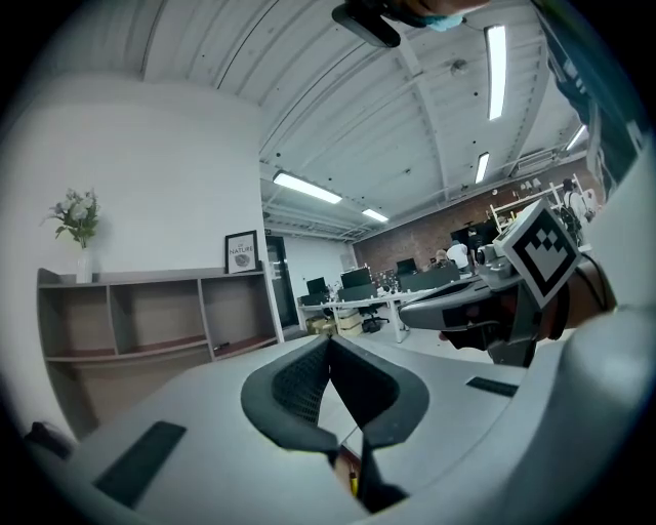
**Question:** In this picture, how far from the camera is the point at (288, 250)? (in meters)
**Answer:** I'd say 4.212 m.

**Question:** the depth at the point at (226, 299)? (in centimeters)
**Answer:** 59.9 cm from the camera.

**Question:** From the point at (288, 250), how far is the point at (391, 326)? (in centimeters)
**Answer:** Estimated: 319.4 cm.

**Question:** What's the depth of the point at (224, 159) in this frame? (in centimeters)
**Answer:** About 72.7 cm.

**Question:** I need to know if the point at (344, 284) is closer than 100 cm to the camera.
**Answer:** no

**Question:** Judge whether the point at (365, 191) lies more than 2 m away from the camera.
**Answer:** yes

